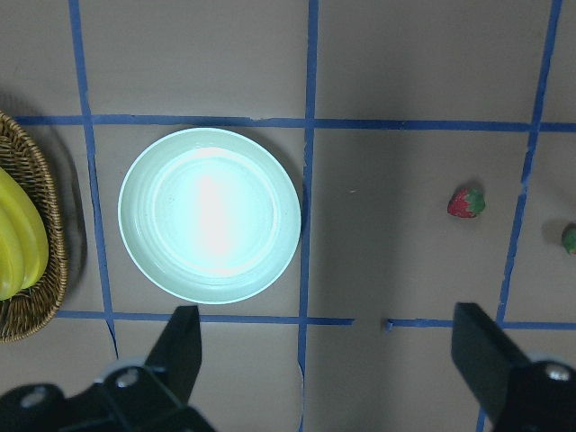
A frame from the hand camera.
In the pointing direction, the distance still to close between the jaws and the pale mint plate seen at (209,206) is 30.8 cm.
The side of the gripper that the strawberry seen at (466,204) is on is the right.
The side of the gripper that the pale mint plate is on is the left.
Counting only the direction the gripper points, the strawberry seen at (466,204) is ahead of the jaw tips by 28.8 cm.
